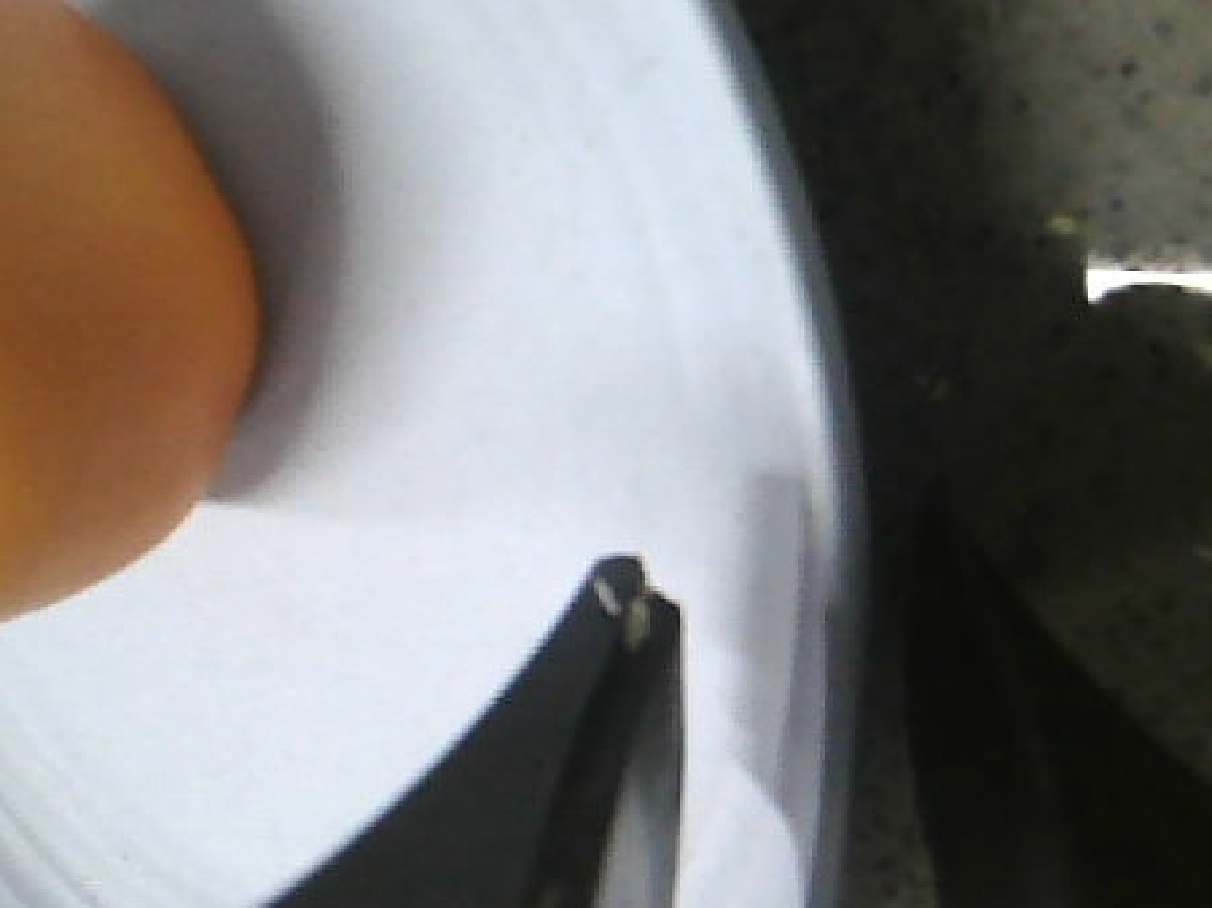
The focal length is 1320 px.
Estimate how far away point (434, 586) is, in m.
0.158
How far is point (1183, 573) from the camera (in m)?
0.119
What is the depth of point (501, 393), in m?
0.147
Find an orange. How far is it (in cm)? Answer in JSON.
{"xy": [79, 259], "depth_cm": 13.0}
